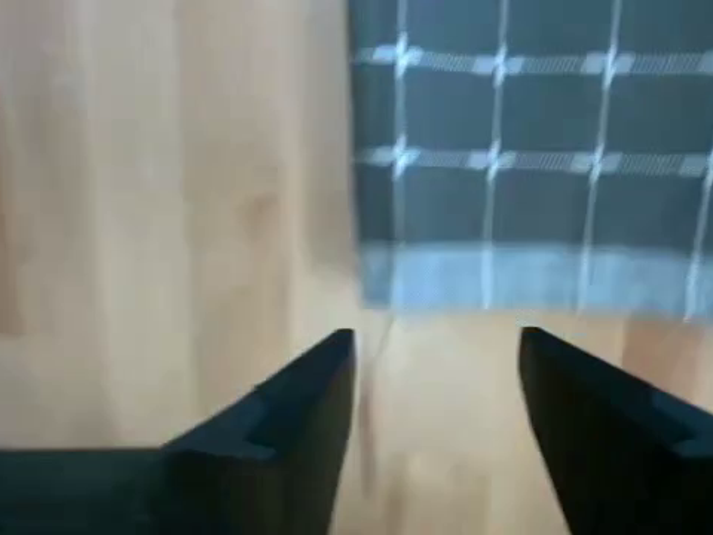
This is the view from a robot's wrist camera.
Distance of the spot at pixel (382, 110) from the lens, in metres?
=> 0.173 meters.
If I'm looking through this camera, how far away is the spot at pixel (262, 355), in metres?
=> 0.213 meters.
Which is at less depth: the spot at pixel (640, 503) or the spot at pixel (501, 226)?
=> The spot at pixel (640, 503).
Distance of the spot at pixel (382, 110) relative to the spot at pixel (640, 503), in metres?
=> 0.146 meters.
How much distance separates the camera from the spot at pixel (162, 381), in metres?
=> 0.230 meters.
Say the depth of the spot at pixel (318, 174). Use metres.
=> 0.189 meters.
